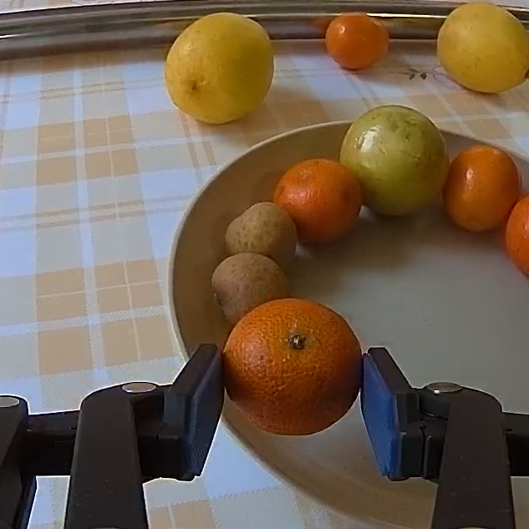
(1) Would the green-yellow round fruit located at (218, 63) have a smaller row number than the tangerine located at (292, 353) in an image array where row 0 is the top?
Solution: Yes
(2) If the camera may only move in a straight line, which of the tangerine located at (292, 353) or the green-yellow round fruit located at (218, 63) is the shorter trip to bump?
Solution: The tangerine
